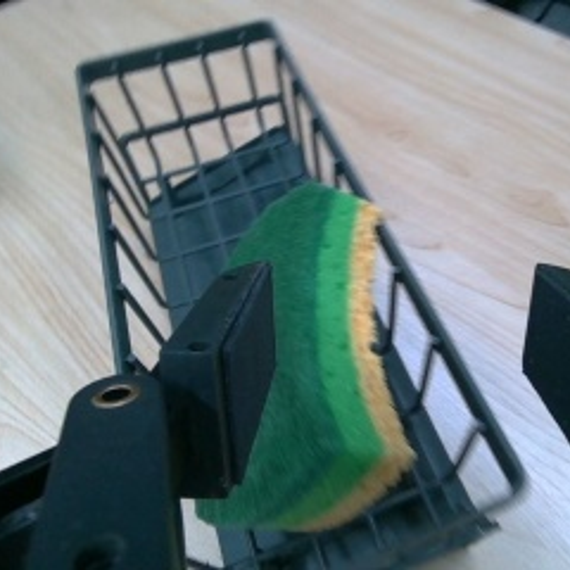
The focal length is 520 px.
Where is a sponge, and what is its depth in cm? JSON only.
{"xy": [331, 457], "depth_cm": 11.7}
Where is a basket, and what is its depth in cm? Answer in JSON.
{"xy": [167, 127], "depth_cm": 26.8}
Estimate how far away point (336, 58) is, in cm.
40.2
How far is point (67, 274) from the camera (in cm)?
29.0
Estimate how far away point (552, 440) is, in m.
0.231
